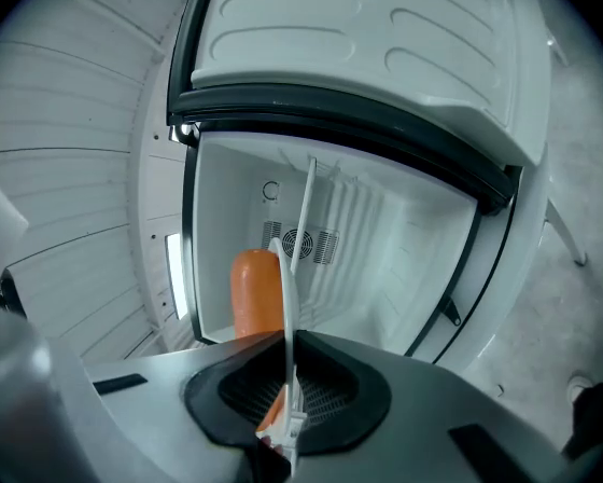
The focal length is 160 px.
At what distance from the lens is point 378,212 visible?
39.3 cm

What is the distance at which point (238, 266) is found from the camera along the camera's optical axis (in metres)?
0.124

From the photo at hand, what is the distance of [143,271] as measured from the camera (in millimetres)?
1313

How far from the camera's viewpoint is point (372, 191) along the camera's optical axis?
0.380 m

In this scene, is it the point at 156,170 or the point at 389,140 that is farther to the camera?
the point at 156,170

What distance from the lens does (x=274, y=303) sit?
119mm

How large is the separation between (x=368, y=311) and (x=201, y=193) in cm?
48.7

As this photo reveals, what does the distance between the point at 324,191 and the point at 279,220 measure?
5.32 inches

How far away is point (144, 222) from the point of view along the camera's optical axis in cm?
123.9

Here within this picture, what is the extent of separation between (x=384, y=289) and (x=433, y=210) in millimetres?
223

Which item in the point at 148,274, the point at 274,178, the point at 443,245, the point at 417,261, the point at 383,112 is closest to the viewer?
the point at 383,112

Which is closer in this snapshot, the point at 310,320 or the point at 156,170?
the point at 310,320

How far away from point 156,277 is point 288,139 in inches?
97.60

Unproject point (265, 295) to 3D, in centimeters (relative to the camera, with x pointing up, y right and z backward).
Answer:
(-4.2, -2.8, -11.9)

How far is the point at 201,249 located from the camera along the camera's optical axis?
243mm

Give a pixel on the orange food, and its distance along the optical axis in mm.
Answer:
[254, 291], 119 mm

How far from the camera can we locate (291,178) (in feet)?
1.256

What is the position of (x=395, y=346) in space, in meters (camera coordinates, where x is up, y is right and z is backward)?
(-0.216, 0.201, -0.278)

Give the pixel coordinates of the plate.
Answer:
[288,301]
